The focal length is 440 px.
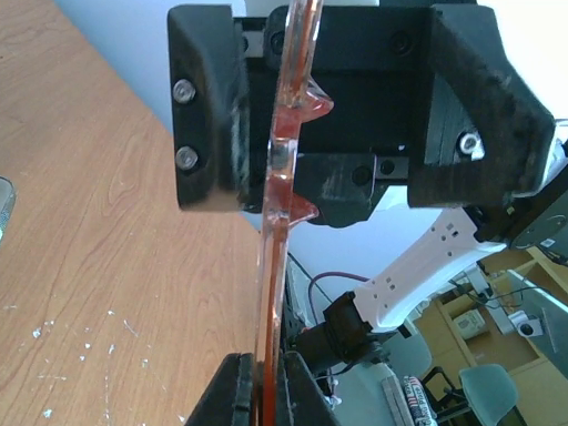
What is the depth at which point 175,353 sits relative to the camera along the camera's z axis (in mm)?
417

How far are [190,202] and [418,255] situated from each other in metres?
0.425

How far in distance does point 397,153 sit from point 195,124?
7.9 centimetres

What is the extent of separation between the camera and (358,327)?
0.577 meters

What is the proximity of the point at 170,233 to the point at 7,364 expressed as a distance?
0.951 ft

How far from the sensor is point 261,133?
0.157 meters

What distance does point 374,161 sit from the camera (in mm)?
162

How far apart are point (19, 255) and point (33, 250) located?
17 mm

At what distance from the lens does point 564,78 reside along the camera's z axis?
690mm

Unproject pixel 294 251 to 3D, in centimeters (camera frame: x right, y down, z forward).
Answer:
(2.2, 8.4, 95.1)

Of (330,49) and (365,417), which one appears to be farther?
(365,417)

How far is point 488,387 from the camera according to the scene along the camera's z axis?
7.198 ft

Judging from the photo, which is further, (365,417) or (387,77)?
(365,417)

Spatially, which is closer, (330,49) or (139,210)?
(330,49)

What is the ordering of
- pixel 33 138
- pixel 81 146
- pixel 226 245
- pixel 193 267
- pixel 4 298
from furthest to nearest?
pixel 226 245
pixel 193 267
pixel 81 146
pixel 33 138
pixel 4 298

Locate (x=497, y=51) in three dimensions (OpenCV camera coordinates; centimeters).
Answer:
(5.2, -4.0, 11.1)

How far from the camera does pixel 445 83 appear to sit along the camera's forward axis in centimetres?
13.9

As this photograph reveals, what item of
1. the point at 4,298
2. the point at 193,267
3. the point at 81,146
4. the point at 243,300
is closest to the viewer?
the point at 4,298

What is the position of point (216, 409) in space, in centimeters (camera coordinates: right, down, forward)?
(-1.1, 3.1, 6.7)

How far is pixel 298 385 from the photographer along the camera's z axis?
0.075 metres

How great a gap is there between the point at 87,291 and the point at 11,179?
11.5 centimetres

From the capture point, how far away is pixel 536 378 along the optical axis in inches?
112.03

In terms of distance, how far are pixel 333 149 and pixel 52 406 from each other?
25.3 cm
